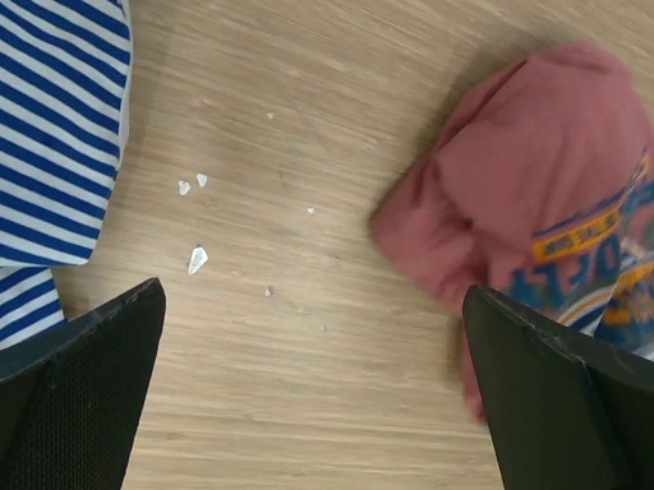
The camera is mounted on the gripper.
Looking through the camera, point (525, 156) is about 29.2 cm away.
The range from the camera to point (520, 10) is 31.3 cm.
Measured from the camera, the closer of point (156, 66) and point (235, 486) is point (156, 66).
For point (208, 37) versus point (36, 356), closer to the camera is point (36, 356).
